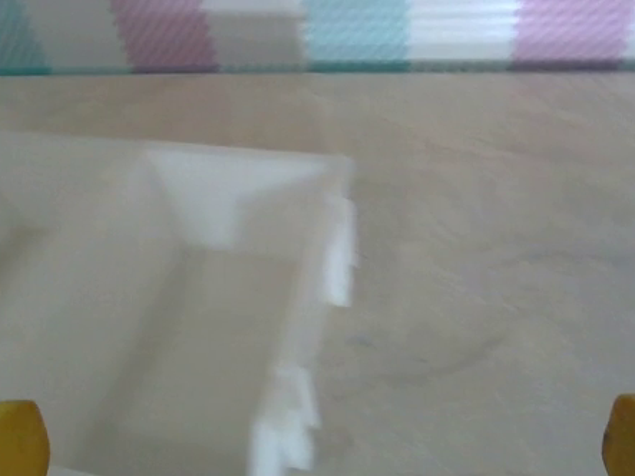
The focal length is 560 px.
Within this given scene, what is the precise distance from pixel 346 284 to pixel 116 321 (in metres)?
0.12

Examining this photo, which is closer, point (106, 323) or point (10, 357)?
point (10, 357)

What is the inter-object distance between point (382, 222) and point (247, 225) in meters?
0.09

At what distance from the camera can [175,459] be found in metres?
0.27

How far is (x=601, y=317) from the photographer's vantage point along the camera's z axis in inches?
11.65

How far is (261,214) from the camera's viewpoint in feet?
1.01

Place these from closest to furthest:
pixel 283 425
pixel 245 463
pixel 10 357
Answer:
pixel 283 425
pixel 10 357
pixel 245 463

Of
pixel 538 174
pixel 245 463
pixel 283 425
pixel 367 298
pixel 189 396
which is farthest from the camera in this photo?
pixel 538 174

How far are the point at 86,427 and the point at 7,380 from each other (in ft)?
0.23

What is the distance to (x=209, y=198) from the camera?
30.6cm

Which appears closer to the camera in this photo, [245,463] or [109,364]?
[245,463]

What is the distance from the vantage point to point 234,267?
337 millimetres

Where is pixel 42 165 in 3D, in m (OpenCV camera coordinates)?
(-0.157, -0.041, 0.317)

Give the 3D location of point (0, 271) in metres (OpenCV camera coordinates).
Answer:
(-0.201, 0.021, 0.354)

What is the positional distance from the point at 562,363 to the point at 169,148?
228mm

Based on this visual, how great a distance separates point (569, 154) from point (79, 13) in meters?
0.43

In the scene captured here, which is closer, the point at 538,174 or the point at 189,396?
the point at 189,396

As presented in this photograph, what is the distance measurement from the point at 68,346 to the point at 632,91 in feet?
1.38

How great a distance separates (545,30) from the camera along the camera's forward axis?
17.76 inches

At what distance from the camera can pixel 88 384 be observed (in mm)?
269

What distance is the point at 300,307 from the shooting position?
0.738 feet

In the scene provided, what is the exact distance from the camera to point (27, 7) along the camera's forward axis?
502 millimetres

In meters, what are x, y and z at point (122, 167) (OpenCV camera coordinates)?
(-0.101, -0.037, 0.291)
